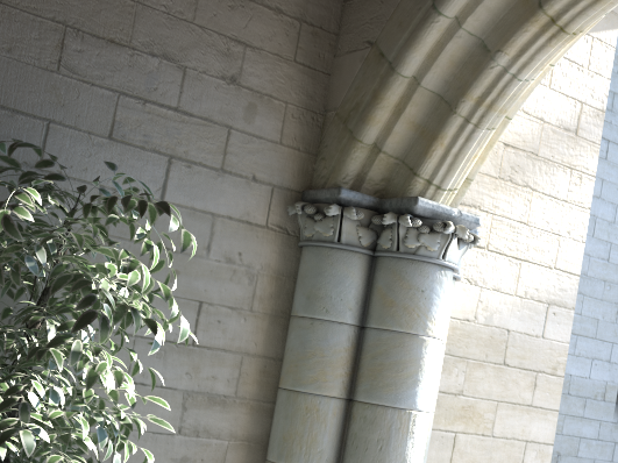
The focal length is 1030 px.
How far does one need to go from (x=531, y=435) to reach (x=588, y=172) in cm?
108

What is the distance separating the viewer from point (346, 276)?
3.19 meters

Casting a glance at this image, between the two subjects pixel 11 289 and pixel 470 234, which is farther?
pixel 470 234

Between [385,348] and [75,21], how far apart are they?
4.22ft

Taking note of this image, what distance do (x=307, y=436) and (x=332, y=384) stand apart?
7.0 inches

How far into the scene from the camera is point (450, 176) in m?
3.18

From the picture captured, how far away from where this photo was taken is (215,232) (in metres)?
3.20

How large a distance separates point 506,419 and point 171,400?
1.39 meters

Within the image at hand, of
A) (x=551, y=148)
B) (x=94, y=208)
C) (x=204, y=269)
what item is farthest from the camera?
(x=551, y=148)

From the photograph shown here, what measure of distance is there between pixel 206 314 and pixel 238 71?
75 centimetres

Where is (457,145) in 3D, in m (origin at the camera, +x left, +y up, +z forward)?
(-0.45, 0.26, 3.15)

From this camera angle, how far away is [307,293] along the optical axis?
3215mm

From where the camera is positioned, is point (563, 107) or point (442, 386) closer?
point (442, 386)

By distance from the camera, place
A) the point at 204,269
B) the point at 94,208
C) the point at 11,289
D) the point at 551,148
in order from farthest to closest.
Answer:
the point at 551,148, the point at 204,269, the point at 11,289, the point at 94,208

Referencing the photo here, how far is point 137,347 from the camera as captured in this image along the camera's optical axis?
3.05 metres

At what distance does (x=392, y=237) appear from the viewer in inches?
125

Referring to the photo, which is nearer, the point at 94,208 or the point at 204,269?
the point at 94,208

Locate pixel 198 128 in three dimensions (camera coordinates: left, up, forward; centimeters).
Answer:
(33, 30, 318)

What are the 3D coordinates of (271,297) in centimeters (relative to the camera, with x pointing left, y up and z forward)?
(12, -21, 330)

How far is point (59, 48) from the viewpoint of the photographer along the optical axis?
296 cm

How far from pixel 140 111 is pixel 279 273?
0.66 m

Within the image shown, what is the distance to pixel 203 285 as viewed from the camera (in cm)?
317

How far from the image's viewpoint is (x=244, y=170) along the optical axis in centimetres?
326
